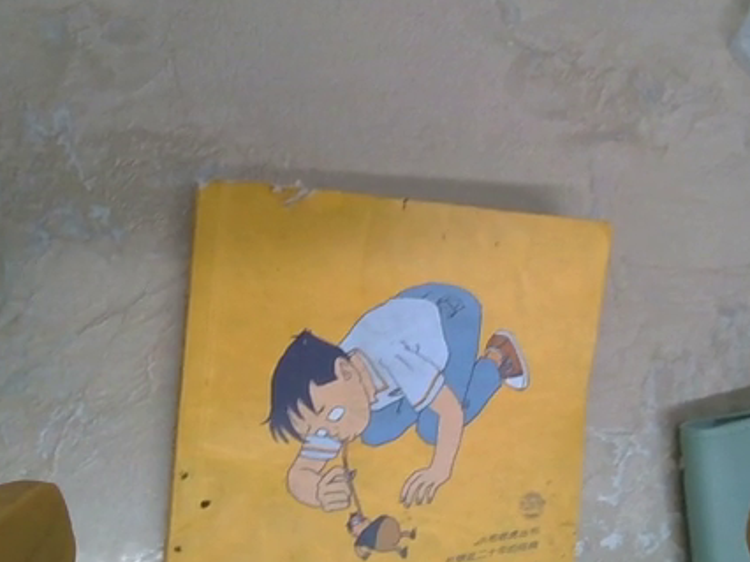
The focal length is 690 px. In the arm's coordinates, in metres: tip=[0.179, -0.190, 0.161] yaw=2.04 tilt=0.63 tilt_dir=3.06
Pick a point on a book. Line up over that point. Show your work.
Book: pixel (388, 434)
Spot straight below the gripper: (262, 393)
Offset right in the picture ≈ 0.041 m
Offset up in the picture ≈ -0.015 m
Picture right, in the arm's axes = (cos(yaw), sin(yaw)) = (cos(2.04), sin(2.04)) = (-0.452, 0.892)
Picture up, in the arm's axes = (-sin(yaw), cos(yaw)) = (-0.892, -0.452)
Move = offset right · picture right + offset up · picture up = 0.041 · (-0.452, 0.892) + (-0.015) · (-0.892, -0.452) = (-0.005, 0.043) m
Target = tip + move = (0.179, -0.190) + (-0.005, 0.043) = (0.174, -0.147) m
Length of the move = √((-0.005)² + 0.043²) = 0.043 m
Lined up already (within 0.02 m)? 0.043 ≥ 0.02, so no
